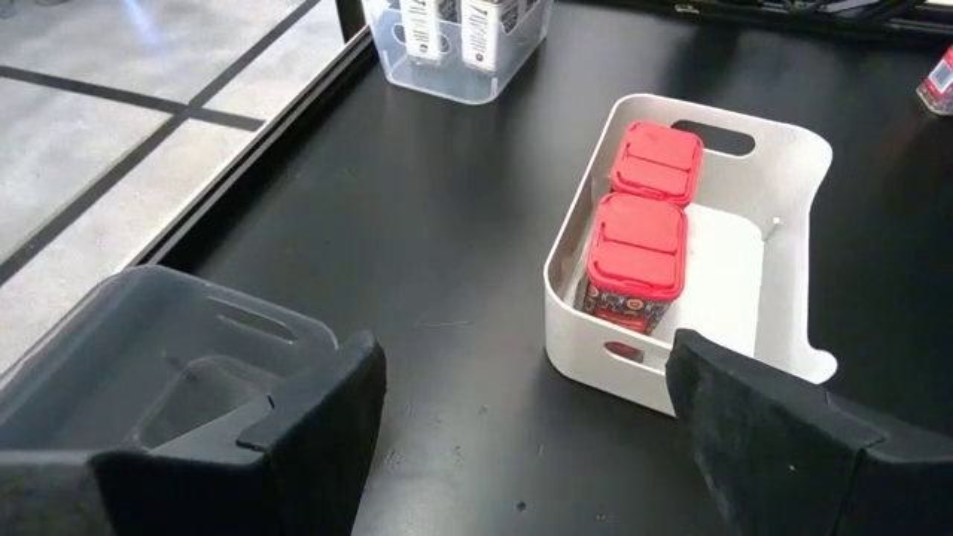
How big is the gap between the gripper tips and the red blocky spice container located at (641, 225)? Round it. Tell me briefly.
Roughly 7 in.
